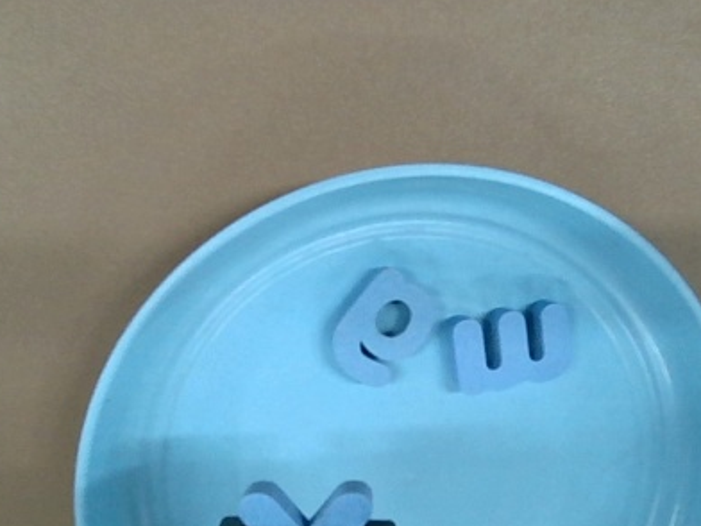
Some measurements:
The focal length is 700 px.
What's the distance to the spot at (x=310, y=521) from the camera position in inches? Leave out the unit.
5.9
In this picture, how far from the camera is the round blue plate seen at (x=667, y=473) in inches? Leave out the unit.
8.6
How far is the spot at (x=61, y=77) away from the spot at (x=413, y=347) in inches? Leave out the unit.
4.9
